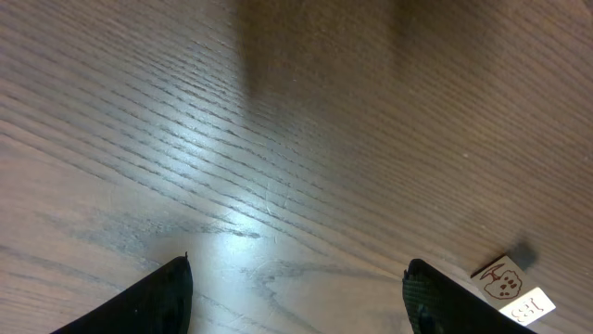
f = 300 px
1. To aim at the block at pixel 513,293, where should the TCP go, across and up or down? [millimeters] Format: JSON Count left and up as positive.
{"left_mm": -140, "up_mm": -86}
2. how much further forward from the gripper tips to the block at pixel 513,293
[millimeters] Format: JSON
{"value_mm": 67}
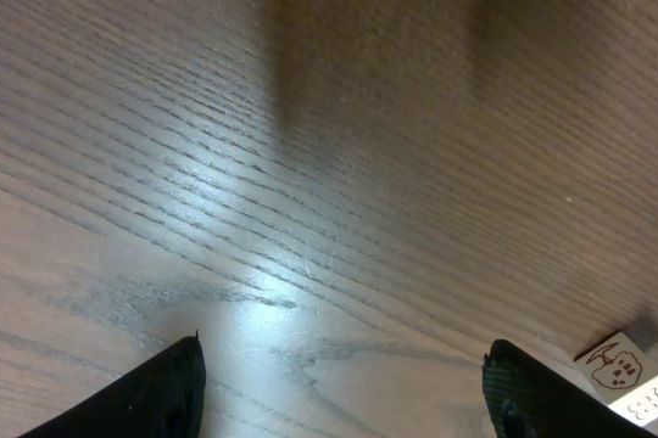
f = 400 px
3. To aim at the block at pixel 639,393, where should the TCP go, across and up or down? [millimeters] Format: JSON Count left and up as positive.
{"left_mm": -143, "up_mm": -87}
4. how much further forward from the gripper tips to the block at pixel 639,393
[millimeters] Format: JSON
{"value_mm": 63}
